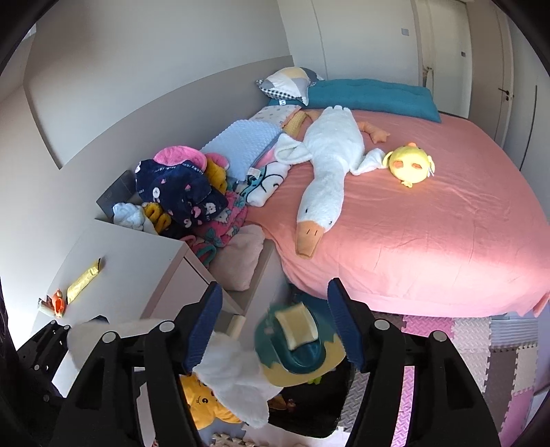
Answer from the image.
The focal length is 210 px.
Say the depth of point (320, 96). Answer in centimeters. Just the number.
135.6
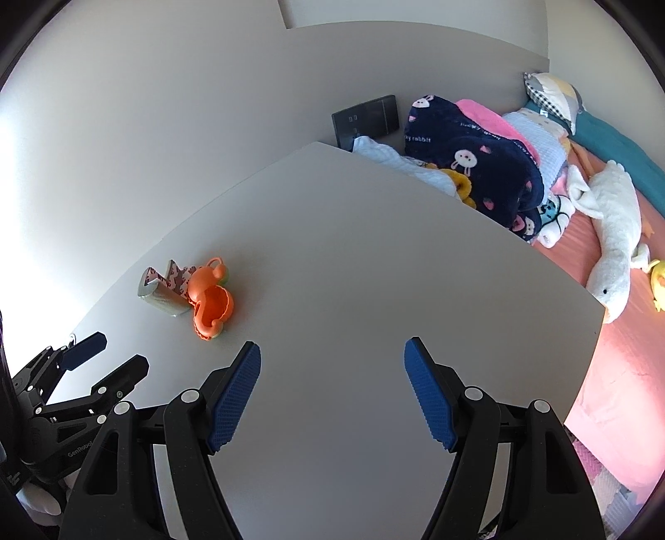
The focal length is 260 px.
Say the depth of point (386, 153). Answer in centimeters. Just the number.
43.6
